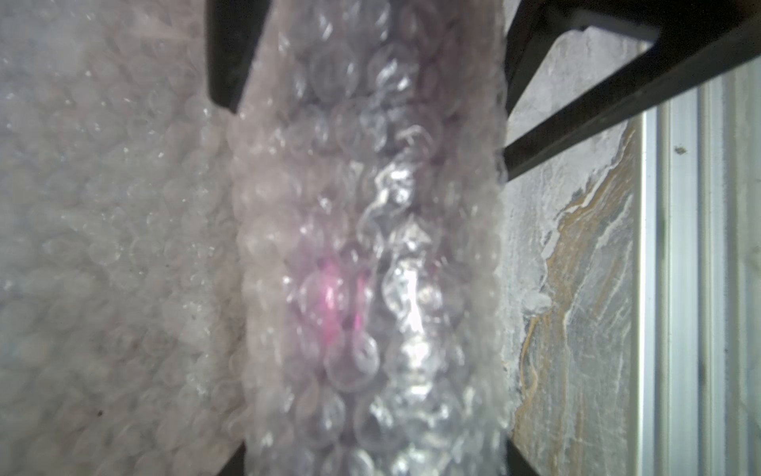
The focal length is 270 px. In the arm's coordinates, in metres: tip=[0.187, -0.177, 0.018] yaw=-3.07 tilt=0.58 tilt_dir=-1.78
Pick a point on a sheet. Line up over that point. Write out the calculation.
Sheet: pixel (104, 246)
Where the gripper would land: (369, 384)
Gap right in the picture ≈ -0.091 m
Gap up in the picture ≈ 0.049 m
Picture right, in the arm's axes = (cos(yaw), sin(yaw)) = (cos(-3.07), sin(-3.07)) = (-0.997, -0.072)
Picture up, in the arm's axes = (-sin(yaw), cos(yaw)) = (0.072, -0.997)
Move = gap right × picture right + gap up × picture up = -0.091 × (-0.997, -0.072) + 0.049 × (0.072, -0.997) = (0.094, -0.042) m
Goal = tip + move = (0.187, -0.177) + (0.094, -0.042) = (0.281, -0.219) m
Distance to move = √(0.094² + (-0.042)²) = 0.103 m
Lined up before moving (within 0.02 m)? 0.103 ≥ 0.02, so no
